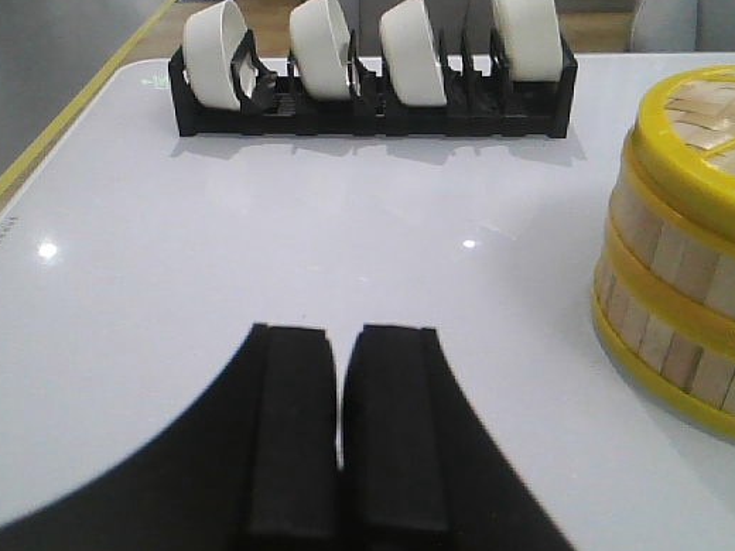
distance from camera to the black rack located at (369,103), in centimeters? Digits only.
70.9
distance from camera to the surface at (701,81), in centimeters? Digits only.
44.5
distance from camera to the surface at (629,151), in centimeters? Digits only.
42.1
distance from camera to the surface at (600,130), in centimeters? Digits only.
71.6
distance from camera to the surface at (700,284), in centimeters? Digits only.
38.0
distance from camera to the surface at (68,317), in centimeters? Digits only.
49.4
